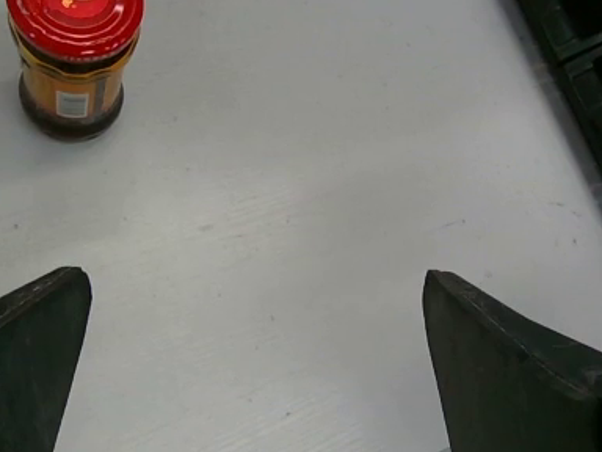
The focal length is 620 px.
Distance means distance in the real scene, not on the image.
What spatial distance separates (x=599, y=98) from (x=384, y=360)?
0.996 feet

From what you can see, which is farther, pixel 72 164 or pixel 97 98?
pixel 72 164

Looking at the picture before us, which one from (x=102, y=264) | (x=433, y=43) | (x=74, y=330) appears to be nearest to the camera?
(x=74, y=330)

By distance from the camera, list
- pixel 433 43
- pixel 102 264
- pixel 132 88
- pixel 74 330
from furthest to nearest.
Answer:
pixel 433 43 → pixel 132 88 → pixel 102 264 → pixel 74 330

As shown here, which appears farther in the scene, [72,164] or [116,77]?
[72,164]

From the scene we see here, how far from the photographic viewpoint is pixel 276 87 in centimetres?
47.7

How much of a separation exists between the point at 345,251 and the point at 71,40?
253 mm

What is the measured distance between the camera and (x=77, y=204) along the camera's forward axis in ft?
1.324

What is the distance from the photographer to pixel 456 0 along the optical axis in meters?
0.565

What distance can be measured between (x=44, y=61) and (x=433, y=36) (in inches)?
13.96

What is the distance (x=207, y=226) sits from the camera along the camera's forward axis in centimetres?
43.2

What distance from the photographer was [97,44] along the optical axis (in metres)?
0.296

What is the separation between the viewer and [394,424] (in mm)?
451

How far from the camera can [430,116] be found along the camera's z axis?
20.62 inches

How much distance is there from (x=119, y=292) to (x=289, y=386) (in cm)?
13.3

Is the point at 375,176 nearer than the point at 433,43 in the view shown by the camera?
Yes

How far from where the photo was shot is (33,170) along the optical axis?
39.8 centimetres

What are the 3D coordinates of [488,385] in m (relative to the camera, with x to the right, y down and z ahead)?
(0.032, 0.027, 0.108)

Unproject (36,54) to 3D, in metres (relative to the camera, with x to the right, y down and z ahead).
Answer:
(-0.131, -0.085, 0.298)

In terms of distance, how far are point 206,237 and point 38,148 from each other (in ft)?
0.418

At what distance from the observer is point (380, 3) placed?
1.744ft

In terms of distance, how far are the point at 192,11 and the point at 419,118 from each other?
0.204 meters

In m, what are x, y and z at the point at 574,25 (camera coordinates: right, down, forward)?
(0.243, -0.178, 0.550)
